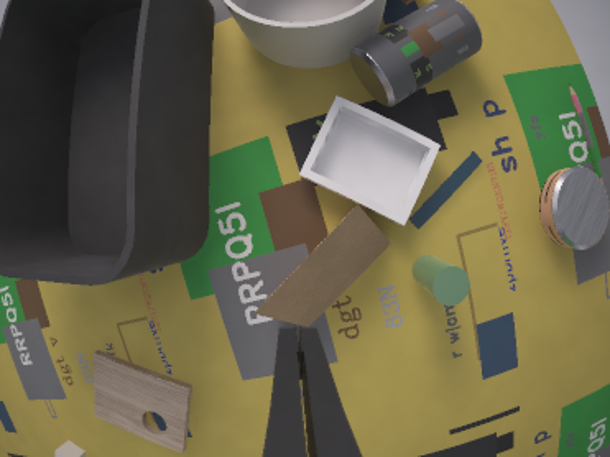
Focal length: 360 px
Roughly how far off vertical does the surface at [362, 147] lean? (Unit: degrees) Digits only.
90
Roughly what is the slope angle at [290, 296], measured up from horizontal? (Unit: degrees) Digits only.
58
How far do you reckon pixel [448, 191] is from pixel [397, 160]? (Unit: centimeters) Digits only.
6.0
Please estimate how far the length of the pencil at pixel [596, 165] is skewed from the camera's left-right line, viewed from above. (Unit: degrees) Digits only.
73
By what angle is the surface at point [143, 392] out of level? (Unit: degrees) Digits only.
0
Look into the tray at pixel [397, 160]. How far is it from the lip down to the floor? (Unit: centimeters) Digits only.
1.9
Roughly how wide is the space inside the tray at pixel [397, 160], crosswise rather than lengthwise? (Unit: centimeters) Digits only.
6.9
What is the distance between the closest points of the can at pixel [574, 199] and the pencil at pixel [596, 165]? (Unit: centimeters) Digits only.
1.2
